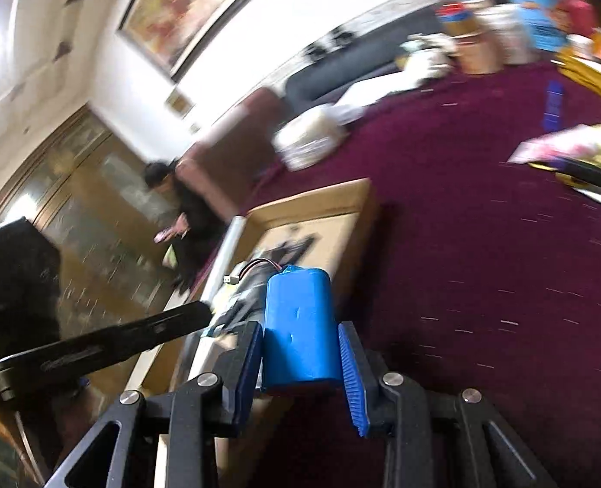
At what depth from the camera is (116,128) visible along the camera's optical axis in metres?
2.64

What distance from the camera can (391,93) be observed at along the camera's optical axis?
0.46 metres

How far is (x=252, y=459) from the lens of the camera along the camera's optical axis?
0.14 meters

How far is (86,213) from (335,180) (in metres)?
3.23

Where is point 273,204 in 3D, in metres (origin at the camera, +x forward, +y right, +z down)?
(0.356, -0.037, -0.054)

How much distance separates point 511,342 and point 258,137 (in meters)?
1.73

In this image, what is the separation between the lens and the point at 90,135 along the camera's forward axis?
240.4cm

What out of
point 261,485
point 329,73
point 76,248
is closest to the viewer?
point 261,485

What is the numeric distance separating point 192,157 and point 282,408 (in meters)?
1.41

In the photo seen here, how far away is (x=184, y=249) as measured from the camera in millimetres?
1688

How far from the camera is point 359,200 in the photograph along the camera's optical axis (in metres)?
0.24

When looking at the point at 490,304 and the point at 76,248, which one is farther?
the point at 76,248

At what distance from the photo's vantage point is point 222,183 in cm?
144.3

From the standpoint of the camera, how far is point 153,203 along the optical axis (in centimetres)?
293.3

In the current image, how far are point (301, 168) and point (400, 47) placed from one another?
122.2cm

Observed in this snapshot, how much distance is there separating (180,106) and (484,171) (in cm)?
273.1

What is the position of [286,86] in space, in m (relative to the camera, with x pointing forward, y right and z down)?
(1.609, -0.095, -1.095)

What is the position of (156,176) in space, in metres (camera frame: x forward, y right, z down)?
(1.458, -0.896, -0.436)

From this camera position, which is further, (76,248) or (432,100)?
(76,248)

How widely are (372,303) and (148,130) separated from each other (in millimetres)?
3309

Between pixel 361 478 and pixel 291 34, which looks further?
pixel 291 34

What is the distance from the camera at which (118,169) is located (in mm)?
2648

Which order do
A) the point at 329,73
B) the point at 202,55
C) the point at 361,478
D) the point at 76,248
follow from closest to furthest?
1. the point at 361,478
2. the point at 329,73
3. the point at 202,55
4. the point at 76,248
